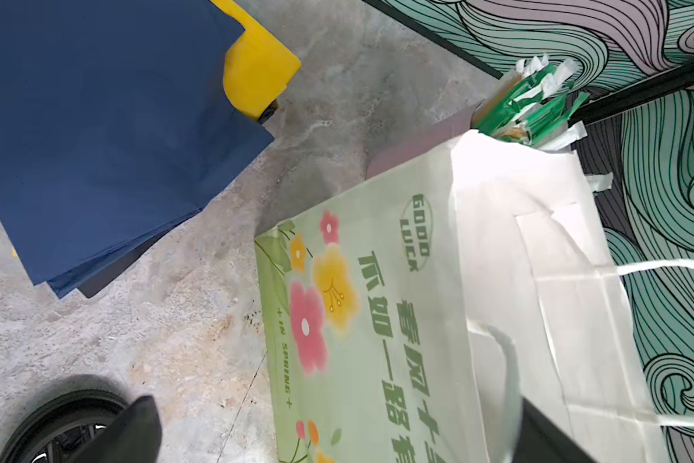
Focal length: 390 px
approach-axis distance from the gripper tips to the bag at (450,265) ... 74 mm
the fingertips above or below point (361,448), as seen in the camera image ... Above
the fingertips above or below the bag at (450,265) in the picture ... Below
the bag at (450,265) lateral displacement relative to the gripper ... Right: 53 mm
